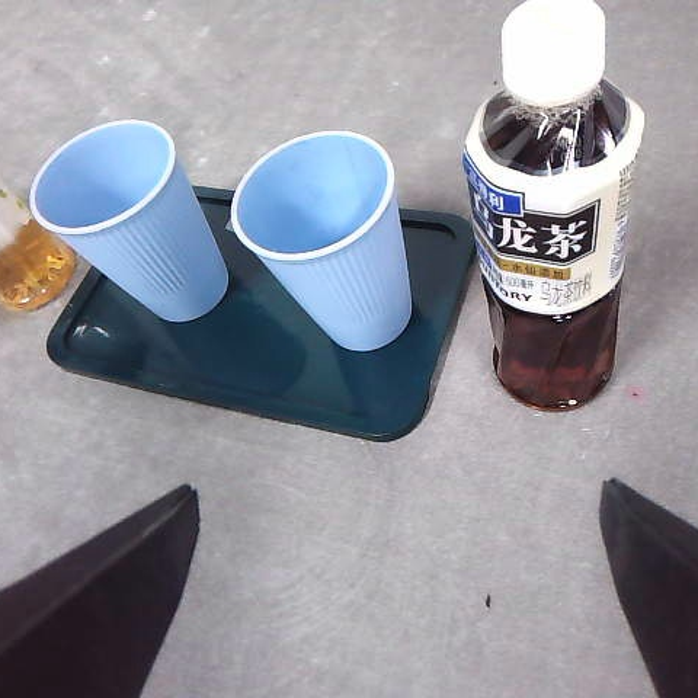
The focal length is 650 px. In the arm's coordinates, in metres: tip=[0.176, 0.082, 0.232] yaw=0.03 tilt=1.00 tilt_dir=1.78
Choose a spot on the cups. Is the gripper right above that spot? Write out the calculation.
Cups: at (133, 218)
Where the gripper would land: (524, 678)
Gap right in the picture ~ -0.169 m
Gap up in the picture ~ 0.204 m
Picture right, in the arm's axes = (cos(yaw), sin(yaw)) = (cos(0.03), sin(0.03)) = (1.000, 0.030)
Picture up, in the arm's axes = (-sin(yaw), cos(yaw)) = (-0.030, 1.000)
Move = gap right * picture right + gap up * picture up = -0.169 * (1.000, 0.030) + 0.204 * (-0.030, 1.000) = (-0.175, 0.199) m
Target = tip + move = (0.176, 0.082) + (-0.175, 0.199) = (0.001, 0.281) m
Distance to move = sqrt((-0.175)**2 + 0.199**2) = 0.265 m
Lined up (within 0.02 m)? 0.265 >= 0.02, so no
